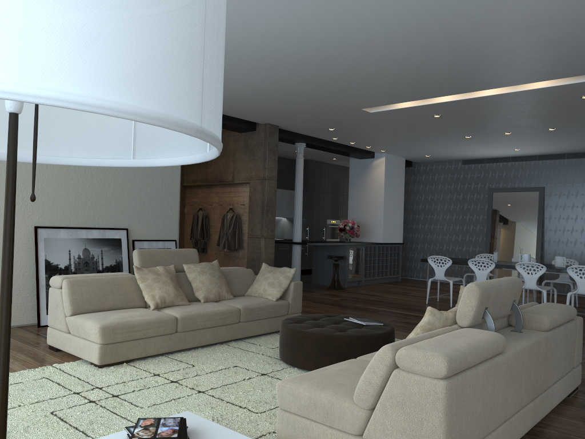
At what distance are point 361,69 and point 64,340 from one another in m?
4.06

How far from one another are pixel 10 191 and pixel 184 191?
965 centimetres

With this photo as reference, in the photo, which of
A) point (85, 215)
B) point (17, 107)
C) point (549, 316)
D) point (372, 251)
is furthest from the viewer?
point (372, 251)

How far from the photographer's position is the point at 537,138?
920 centimetres

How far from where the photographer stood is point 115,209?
6597 mm

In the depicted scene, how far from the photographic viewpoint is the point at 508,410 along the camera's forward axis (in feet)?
9.06

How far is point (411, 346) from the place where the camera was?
2.34 meters

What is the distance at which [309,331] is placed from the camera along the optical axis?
429 cm

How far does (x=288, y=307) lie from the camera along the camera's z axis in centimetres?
588

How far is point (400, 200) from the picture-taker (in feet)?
40.0

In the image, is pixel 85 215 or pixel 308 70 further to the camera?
pixel 85 215

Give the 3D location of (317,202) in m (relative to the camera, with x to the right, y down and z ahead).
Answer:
(0.66, -0.45, 13.39)

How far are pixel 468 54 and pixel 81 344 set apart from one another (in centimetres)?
450

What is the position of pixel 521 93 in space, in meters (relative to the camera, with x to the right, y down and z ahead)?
(2.87, -1.57, 6.33)

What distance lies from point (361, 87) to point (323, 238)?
24.9ft

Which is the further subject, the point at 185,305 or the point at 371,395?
the point at 185,305

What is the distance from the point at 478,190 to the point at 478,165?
585 mm

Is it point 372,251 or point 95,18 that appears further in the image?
point 372,251

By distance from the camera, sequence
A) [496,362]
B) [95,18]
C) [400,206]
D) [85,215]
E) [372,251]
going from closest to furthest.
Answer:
1. [95,18]
2. [496,362]
3. [85,215]
4. [372,251]
5. [400,206]

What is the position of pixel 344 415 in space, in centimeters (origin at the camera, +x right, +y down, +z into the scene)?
(26, 97, 251)

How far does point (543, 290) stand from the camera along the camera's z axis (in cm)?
744

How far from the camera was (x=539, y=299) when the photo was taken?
9697 millimetres

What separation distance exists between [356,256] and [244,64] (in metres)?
6.17
